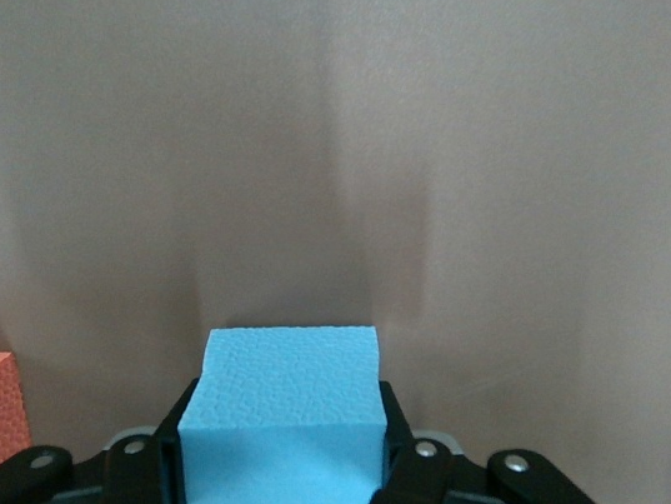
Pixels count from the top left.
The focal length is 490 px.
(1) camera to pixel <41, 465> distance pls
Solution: 10.5 cm.
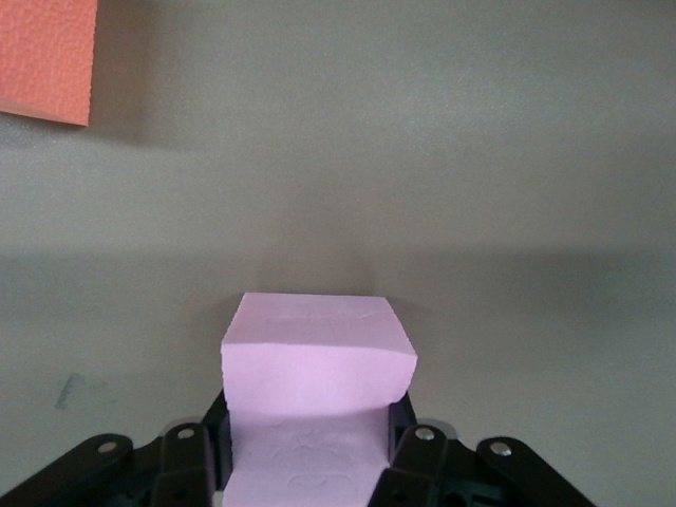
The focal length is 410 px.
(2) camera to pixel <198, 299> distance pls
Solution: 18.6 cm.
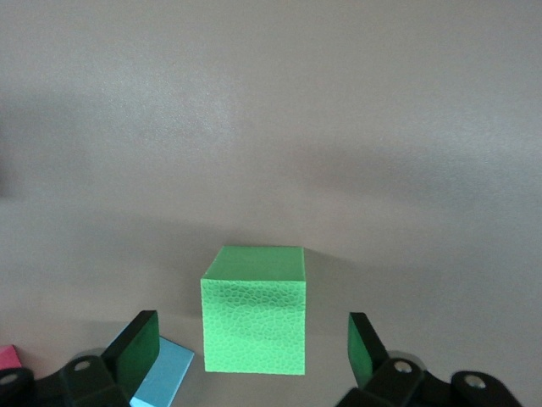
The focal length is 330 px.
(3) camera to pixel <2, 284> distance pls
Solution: 26.6 cm.
